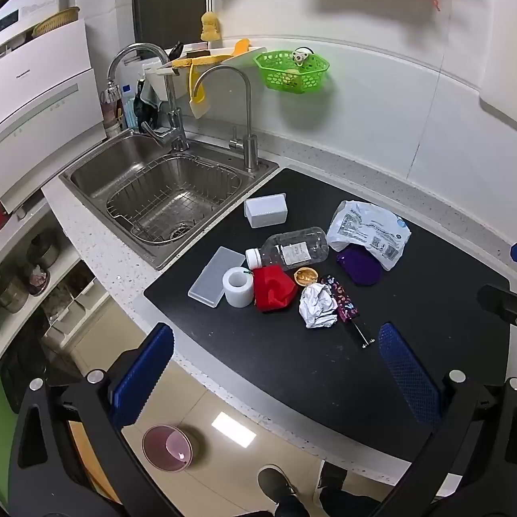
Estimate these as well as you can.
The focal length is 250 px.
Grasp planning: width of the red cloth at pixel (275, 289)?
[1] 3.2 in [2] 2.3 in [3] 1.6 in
2
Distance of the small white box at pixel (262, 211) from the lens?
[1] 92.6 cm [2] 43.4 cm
2
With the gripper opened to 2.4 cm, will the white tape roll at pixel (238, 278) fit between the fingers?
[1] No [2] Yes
1
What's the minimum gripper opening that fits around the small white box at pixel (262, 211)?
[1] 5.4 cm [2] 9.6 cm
1
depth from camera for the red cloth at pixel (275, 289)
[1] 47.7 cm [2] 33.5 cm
2
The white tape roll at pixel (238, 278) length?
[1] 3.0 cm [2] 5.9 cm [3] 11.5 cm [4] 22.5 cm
2
